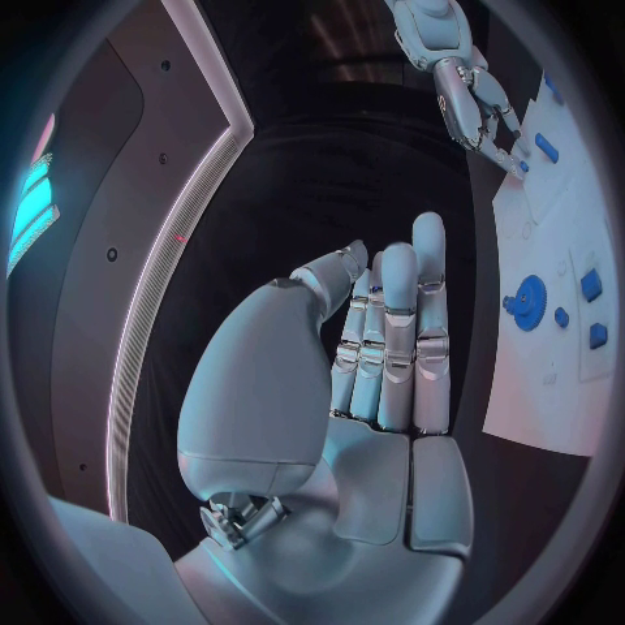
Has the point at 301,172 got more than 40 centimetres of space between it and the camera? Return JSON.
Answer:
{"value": true}
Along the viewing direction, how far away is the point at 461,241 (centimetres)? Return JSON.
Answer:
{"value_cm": 49.2}
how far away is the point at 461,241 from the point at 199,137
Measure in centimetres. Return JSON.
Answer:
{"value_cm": 228.9}
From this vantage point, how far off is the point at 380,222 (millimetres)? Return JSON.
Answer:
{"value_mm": 657}
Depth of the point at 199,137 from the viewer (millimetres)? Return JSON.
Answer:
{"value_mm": 1253}
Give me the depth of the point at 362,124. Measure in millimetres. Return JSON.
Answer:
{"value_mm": 884}
